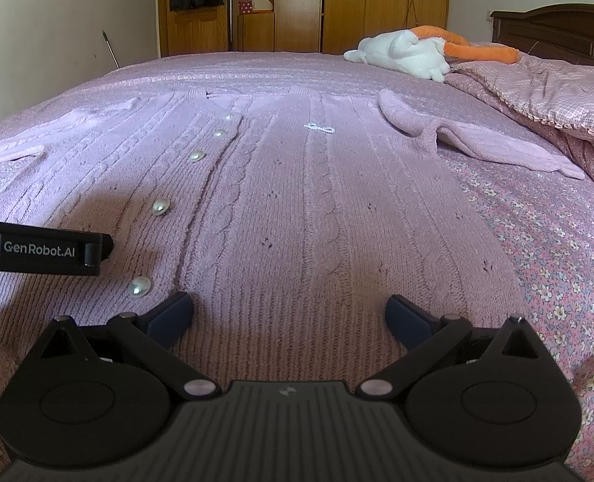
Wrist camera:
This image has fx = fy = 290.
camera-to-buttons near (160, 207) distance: 19.2 cm
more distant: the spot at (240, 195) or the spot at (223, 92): the spot at (223, 92)
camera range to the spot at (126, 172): 22.9 cm
